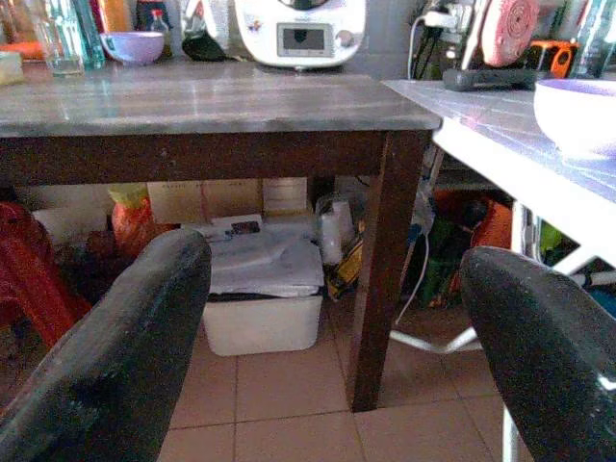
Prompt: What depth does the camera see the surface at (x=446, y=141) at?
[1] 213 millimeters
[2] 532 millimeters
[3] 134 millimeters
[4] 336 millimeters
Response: [2]

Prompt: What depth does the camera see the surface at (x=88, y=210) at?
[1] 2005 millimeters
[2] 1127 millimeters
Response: [2]

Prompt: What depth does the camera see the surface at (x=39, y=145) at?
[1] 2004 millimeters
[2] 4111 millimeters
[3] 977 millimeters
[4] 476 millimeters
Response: [4]

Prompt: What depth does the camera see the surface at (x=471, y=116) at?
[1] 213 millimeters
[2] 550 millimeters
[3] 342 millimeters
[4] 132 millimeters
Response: [2]

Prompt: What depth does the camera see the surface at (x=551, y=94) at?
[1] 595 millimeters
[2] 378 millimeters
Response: [2]

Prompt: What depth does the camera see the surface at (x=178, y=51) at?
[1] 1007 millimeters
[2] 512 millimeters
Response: [1]

